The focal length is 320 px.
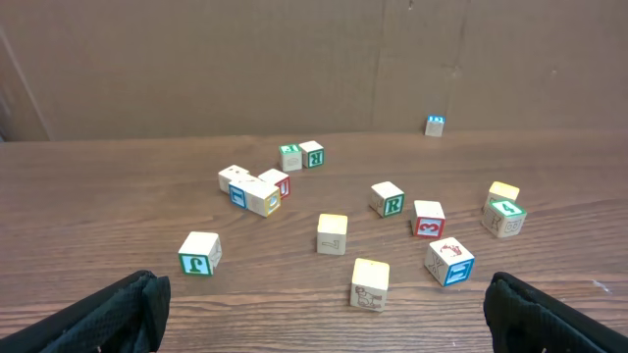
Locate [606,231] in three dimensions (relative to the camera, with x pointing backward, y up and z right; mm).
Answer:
(-370, -64, 342)

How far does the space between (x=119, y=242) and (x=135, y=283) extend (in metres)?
0.327

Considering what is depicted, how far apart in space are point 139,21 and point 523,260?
2.151ft

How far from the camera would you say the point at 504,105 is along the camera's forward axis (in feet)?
2.039

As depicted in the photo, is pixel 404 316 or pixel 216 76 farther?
pixel 216 76

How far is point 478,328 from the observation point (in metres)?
0.264

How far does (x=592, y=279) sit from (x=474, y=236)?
0.109 metres

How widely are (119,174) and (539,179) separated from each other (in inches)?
24.99

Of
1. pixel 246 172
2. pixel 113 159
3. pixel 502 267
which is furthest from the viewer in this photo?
pixel 113 159

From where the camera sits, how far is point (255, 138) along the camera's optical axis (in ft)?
1.969

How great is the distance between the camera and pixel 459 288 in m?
0.300

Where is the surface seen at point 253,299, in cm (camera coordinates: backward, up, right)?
(-29.0, -11.1, -5.6)

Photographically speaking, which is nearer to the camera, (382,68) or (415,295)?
(415,295)

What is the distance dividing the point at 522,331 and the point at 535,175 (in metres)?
0.500

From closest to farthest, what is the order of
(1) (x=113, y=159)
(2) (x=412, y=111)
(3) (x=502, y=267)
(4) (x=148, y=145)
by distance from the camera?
(3) (x=502, y=267)
(1) (x=113, y=159)
(4) (x=148, y=145)
(2) (x=412, y=111)

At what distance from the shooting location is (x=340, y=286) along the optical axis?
302 millimetres

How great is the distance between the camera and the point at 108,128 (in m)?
0.633

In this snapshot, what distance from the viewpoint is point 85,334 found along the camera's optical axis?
2.55 inches

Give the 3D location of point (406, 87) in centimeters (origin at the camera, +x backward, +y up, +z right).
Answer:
(-59.6, 16.8, 17.1)

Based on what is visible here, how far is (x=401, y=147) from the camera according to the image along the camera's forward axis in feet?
1.868

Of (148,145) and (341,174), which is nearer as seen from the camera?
(341,174)

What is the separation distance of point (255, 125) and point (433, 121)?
0.340 meters

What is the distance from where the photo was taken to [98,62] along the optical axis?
56.7 centimetres
